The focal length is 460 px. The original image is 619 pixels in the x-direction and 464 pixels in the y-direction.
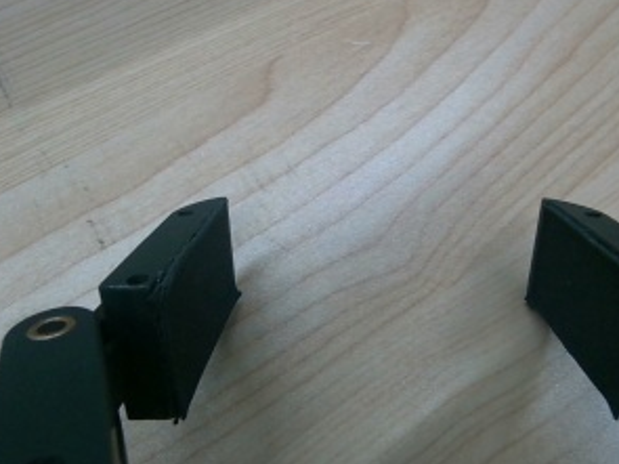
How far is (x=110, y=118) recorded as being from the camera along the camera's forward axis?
0.13m

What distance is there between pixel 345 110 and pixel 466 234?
1.94 inches

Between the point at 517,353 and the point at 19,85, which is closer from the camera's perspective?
the point at 517,353

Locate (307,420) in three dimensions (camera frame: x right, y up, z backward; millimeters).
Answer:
(0, -39, -94)

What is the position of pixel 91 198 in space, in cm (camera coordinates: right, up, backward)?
(-5.6, 0.9, -12.2)

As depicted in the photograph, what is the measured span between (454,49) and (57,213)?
0.398 ft

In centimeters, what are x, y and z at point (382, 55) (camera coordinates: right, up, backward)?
(2.3, 5.4, -13.7)

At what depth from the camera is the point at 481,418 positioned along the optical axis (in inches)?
3.59

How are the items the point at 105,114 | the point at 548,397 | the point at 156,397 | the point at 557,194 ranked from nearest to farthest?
1. the point at 156,397
2. the point at 548,397
3. the point at 557,194
4. the point at 105,114

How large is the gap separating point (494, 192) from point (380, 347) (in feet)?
0.16

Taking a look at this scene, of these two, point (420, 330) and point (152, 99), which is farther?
point (152, 99)

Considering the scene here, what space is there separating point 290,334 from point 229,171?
1.85 inches

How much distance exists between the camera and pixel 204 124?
0.426ft

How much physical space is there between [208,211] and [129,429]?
0.05 meters

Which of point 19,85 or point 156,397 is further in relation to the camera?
point 19,85

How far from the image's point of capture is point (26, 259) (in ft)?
0.38

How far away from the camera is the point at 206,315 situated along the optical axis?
0.08 metres

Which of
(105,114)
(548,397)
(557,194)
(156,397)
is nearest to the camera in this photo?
(156,397)

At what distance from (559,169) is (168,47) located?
4.75 inches

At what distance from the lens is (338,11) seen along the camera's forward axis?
14.7cm

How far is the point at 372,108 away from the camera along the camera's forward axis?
129 millimetres

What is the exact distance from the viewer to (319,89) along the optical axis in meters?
0.13

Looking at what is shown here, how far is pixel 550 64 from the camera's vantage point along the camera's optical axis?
132 mm
